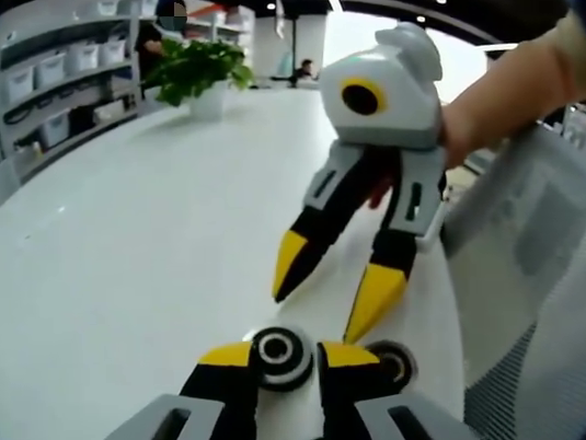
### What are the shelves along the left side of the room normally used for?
They are used for storing and organising things.

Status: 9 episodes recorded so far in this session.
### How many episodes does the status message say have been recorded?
9 episodes

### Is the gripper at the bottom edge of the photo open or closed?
Partly open, around a round object

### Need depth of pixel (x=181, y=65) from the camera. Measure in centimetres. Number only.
51.6

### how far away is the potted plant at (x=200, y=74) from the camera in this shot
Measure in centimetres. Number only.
56.1

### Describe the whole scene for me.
A gripper with black and yellow fingertips is at a round black and silver object on a long white table, with a similar round object close by. Another gripper with yellow tips, held by a person's hand, reaches in from the right. Behind them are a leafy green plant in a white pot, shelves with bins, and people in the background.

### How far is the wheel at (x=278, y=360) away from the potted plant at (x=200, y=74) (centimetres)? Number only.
73.3

